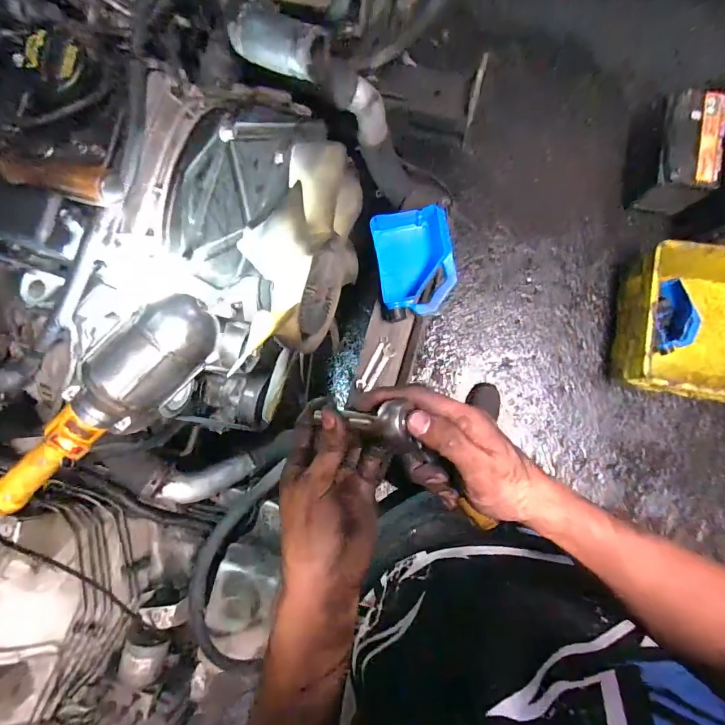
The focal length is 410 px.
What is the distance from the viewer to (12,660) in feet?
2.001

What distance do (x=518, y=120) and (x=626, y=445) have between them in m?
1.082

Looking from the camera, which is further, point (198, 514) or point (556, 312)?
point (556, 312)

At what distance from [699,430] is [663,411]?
120 millimetres

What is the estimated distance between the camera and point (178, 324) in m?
0.398

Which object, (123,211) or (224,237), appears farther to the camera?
(224,237)

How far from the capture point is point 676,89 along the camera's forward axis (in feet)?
4.044

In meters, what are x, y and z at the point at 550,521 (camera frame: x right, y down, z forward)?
(0.140, 0.118, 0.308)

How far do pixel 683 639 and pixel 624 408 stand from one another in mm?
1219

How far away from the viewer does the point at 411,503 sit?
466 millimetres

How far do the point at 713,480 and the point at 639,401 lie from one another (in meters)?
0.333

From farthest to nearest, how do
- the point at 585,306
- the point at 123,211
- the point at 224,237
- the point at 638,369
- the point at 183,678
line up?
the point at 585,306 → the point at 638,369 → the point at 183,678 → the point at 224,237 → the point at 123,211

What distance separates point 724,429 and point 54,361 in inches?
67.59

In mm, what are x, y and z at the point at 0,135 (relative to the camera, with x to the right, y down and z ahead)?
(-360, -226, 413)

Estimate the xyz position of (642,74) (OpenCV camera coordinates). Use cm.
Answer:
(86.8, -89.2, 128.3)

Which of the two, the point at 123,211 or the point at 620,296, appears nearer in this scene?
the point at 123,211

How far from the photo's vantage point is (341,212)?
2.152 ft

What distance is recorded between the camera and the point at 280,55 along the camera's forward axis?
0.412m

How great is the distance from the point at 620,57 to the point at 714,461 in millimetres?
1251

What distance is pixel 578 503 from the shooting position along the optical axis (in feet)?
1.031

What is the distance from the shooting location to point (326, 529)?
302 millimetres

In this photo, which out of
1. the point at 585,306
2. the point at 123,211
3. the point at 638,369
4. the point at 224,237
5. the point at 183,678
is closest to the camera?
the point at 123,211

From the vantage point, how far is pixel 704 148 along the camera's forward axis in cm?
118.5
